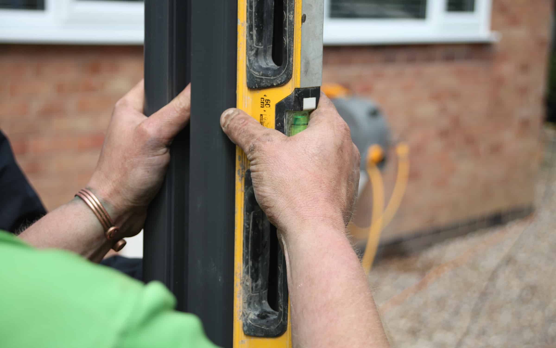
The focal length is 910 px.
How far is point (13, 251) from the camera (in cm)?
66.1
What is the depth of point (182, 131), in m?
0.84
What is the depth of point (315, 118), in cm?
80.2
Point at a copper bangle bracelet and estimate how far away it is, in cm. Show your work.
Location: (102, 217)
Edges: (83, 188), (122, 248)
Size in pixels = √((122 - 83)² + (248 - 188)²) = 72 px
Real size ≈ 6.8 cm
Depth = focal length × real size / size in pixels = 910 × 6.8 / 72 = 85.9 cm
